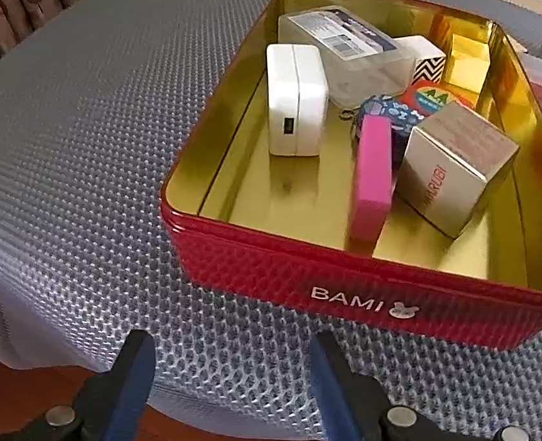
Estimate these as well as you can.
For the spot at pixel (209, 37) versus the spot at pixel (208, 323), the deeper object is the spot at pixel (209, 37).
For the spot at pixel (133, 237) versus the spot at pixel (90, 35), the deeper object is the spot at pixel (90, 35).
Measured point to point, the spot at pixel (246, 384) and the spot at pixel (208, 323) are 3.5 centimeters apart.
Looking through the camera, the spot at pixel (535, 110) is about 19.1 centimeters away.
Taking depth into account, the spot at pixel (442, 186) and the spot at pixel (90, 35) are 38.6 centimeters apart.
The depth of the spot at pixel (246, 384) is 17.0 centimeters.
In the real scene, the spot at pixel (133, 237) and the spot at pixel (209, 37) are separated by 22.6 centimeters, point to point.
